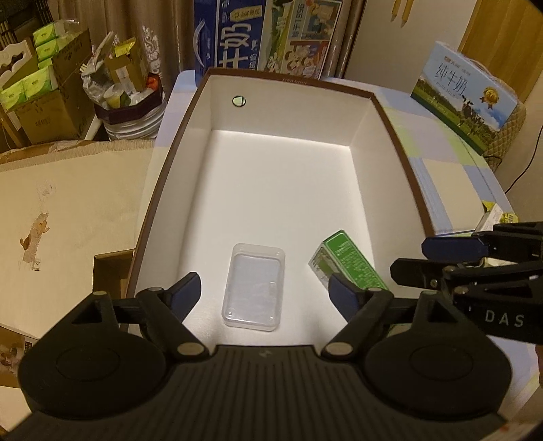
At what distance from the camera does pixel (x=410, y=62) appear? I need it in mm.
=> 734 mm
Would pixel (x=313, y=304) be more than 150 mm from the camera in this shot? Answer yes or no.
=> Yes
What depth does the camera see pixel (x=294, y=283) at? I need it in mm.
=> 278 mm
